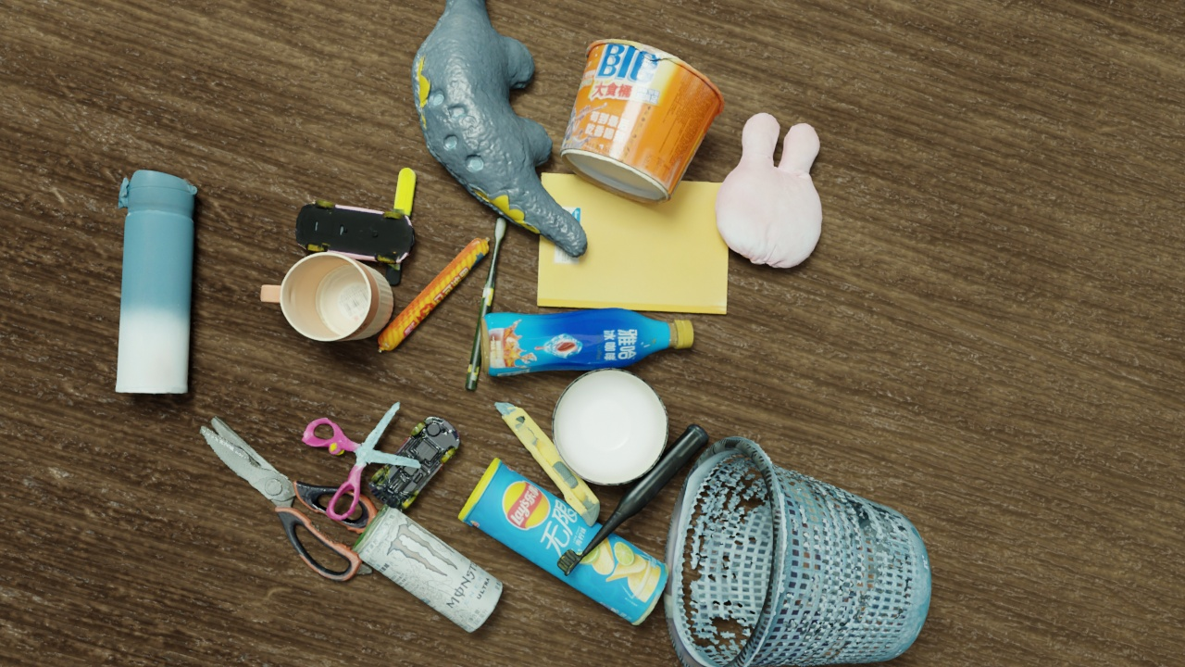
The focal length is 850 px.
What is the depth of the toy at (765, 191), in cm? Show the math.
Edges: (769, 113), (769, 266)
Actual span across the view ≈ 16.3 cm
Span in pixels = 266 − 113 = 153 px
Depth = focal length × actual span / span in pixels = 850 × 16.3 / 153 = 90.6 cm
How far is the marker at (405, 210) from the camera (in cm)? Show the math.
Edges: (408, 167), (391, 285)
Actual span across the view ≈ 12.5 cm
Span in pixels = √((408 − 391)² + (285 − 167)²) = 119 px
Depth = focal length × actual span / span in pixels = 850 × 12.5 / 119 = 89.3 cm
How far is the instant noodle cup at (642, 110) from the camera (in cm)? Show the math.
Edges: (665, 52), (612, 192)
Actual span across the view ≈ 15.0 cm
Span in pixels = √((665 − 612)² + (192 − 52)²) = 150 px
Depth = focal length × actual span / span in pixels = 850 × 15.0 / 150 = 85.0 cm
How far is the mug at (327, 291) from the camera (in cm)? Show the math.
Edges: (260, 296), (393, 296)
Actual span across the view ≈ 13.0 cm
Span in pixels = 393 − 260 = 133 px
Depth = focal length × actual span / span in pixels = 850 × 13.0 / 133 = 83.1 cm
